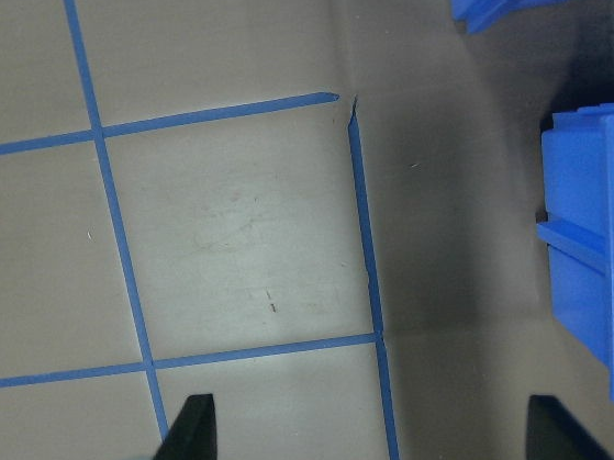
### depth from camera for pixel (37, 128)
49.3cm.

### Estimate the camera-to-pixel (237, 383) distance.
52.2cm.

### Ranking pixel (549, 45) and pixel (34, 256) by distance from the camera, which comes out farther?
Pixel (34, 256).

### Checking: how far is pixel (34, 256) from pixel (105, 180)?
11.0cm.

